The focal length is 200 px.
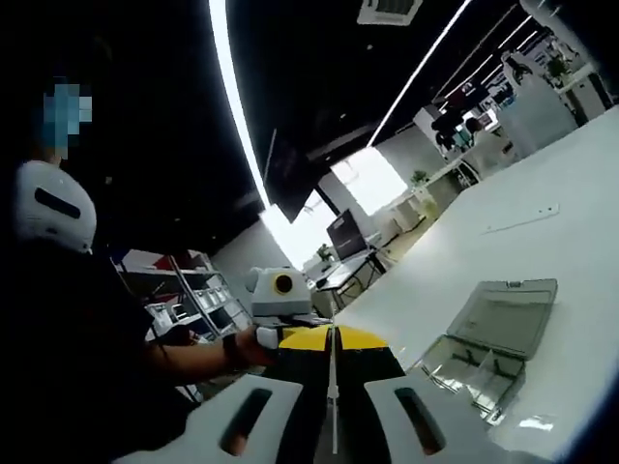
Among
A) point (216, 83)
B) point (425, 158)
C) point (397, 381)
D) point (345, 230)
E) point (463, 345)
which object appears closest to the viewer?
point (397, 381)

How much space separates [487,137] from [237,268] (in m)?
5.00

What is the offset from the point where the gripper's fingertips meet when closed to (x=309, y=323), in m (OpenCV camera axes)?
(-0.031, 0.045, 0.091)

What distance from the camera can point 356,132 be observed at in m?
4.37

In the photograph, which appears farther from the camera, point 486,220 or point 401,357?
point 486,220

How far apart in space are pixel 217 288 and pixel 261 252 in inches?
72.19

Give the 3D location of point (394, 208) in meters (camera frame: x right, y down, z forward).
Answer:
(1.622, -0.669, 4.711)

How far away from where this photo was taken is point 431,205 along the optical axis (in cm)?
377.0

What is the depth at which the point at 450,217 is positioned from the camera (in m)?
0.89

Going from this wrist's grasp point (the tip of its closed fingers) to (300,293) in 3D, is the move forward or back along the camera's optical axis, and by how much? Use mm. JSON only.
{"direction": "forward", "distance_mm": 127}

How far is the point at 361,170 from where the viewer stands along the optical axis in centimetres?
519.1

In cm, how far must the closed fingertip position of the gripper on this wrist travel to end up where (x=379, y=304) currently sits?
58.6

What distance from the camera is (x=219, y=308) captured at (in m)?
2.34

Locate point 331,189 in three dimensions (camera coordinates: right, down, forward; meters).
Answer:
(0.115, -1.182, 5.142)

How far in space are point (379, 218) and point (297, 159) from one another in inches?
172.91

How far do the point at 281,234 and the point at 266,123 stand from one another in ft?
8.10

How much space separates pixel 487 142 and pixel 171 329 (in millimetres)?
2961

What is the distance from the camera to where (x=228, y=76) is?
1.20 m

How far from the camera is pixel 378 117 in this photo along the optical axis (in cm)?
435.8

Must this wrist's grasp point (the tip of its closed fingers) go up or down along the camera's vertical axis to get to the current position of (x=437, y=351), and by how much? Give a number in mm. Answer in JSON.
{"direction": "down", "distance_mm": 125}

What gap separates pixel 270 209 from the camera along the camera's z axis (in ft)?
14.86

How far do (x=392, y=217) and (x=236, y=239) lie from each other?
386.1 centimetres

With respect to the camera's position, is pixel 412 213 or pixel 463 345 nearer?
pixel 463 345

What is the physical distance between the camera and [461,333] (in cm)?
23.6

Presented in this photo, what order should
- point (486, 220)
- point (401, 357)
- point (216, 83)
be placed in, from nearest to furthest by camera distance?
point (401, 357) → point (486, 220) → point (216, 83)

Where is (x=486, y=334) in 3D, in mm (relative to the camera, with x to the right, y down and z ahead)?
(222, 138, 194)
